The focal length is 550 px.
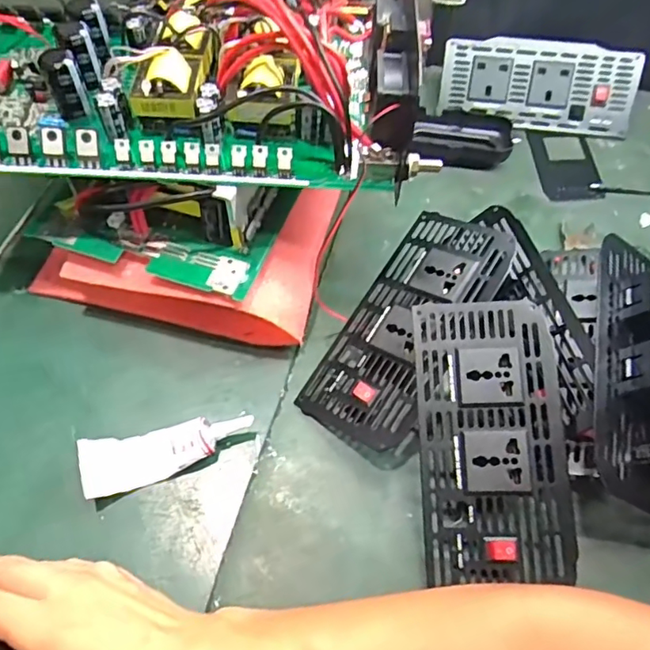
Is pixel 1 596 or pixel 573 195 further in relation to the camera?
pixel 573 195

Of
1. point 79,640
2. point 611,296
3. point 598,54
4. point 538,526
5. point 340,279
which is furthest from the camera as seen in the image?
point 598,54

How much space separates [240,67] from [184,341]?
208mm

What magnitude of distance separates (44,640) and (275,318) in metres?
0.240

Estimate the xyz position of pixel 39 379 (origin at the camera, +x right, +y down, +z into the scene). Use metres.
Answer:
(-0.222, 0.043, 0.422)

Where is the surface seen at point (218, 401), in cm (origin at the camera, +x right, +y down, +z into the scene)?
(-8.1, 5.9, 41.5)

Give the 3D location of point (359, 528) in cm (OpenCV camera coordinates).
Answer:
(2.3, 13.7, 36.4)

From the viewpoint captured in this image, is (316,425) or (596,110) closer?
(316,425)

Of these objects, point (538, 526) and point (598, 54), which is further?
point (598, 54)

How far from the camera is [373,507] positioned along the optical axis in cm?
37.0

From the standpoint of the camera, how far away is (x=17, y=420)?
405 millimetres

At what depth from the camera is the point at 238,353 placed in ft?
1.448

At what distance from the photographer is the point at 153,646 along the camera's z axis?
0.275 meters

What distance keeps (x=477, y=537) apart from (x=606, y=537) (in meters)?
0.091

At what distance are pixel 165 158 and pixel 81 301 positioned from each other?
0.501 ft

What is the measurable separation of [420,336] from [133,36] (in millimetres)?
312

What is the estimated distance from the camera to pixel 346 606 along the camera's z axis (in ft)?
0.998

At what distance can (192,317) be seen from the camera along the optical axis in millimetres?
452

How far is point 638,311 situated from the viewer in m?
0.360

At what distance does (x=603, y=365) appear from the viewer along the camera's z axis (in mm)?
344

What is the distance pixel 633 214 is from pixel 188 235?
396 mm

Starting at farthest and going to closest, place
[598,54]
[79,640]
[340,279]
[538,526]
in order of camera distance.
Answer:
[598,54], [340,279], [538,526], [79,640]

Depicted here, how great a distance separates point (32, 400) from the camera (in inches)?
16.27
